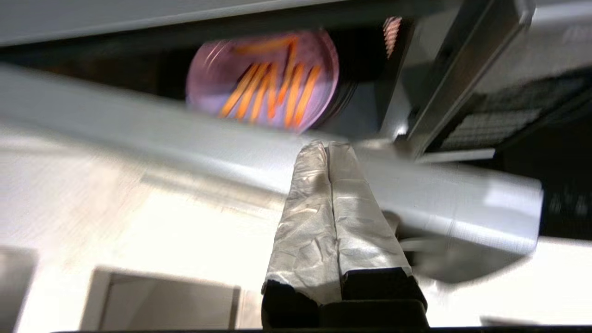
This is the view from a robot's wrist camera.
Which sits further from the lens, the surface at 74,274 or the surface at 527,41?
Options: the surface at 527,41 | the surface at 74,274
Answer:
the surface at 74,274
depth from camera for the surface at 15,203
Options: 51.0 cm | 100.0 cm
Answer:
51.0 cm
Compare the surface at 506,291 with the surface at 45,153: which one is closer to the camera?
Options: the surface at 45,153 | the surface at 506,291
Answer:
the surface at 506,291
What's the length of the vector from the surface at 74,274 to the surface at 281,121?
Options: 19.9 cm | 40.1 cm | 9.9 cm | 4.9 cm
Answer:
40.1 cm
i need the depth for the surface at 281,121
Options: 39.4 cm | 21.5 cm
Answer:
39.4 cm
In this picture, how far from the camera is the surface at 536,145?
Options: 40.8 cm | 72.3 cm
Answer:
40.8 cm
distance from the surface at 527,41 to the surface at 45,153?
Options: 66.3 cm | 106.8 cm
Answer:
66.3 cm
